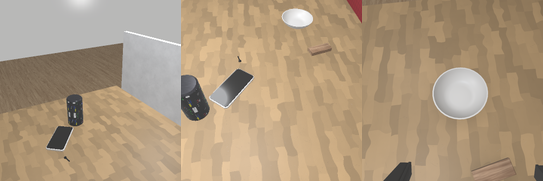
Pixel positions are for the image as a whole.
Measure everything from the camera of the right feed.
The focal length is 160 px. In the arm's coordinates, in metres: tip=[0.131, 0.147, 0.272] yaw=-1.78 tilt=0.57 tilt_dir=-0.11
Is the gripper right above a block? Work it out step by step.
Block: pixel (495, 171)
Where the gripper would land: (467, 158)
Gap right in the image ≈ 0.054 m
Gap up in the image ≈ -0.022 m
Image right, in the arm's axes = (cos(yaw), sin(yaw)) = (cos(-1.78), sin(-1.78)) = (-0.208, -0.978)
Image up, in the arm's axes = (-sin(yaw), cos(yaw)) = (0.978, -0.208)
Move = gap right * image right + gap up * image up = 0.054 * (-0.208, -0.978) + (-0.022) * (0.978, -0.208) = (-0.033, -0.048) m
New position = tip + move = (0.131, 0.147) + (-0.033, -0.048) = (0.098, 0.099) m
Distance to move = sqrt((-0.033)^2 + (-0.048)^2) = 0.058 m
Lined up (within 0.02 m)? 0.058 >= 0.02, so no
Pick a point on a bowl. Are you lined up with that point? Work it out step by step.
Bowl: pixel (460, 93)
Where the gripper would land: (467, 158)
Gap right in the image ≈ -0.016 m
Gap up in the image ≈ 0.146 m
Image right, in the arm's axes = (cos(yaw), sin(yaw)) = (cos(-1.78), sin(-1.78)) = (-0.208, -0.978)
Image up, in the arm's axes = (-sin(yaw), cos(yaw)) = (0.978, -0.208)
Move = gap right * image right + gap up * image up = -0.016 * (-0.208, -0.978) + 0.146 * (0.978, -0.208) = (0.146, -0.015) m
New position = tip + move = (0.131, 0.147) + (0.146, -0.015) = (0.277, 0.132) m
Distance to move = sqrt(0.146^2 + (-0.015)^2) = 0.147 m
Lined up (within 0.02 m)? 0.147 >= 0.02, so no
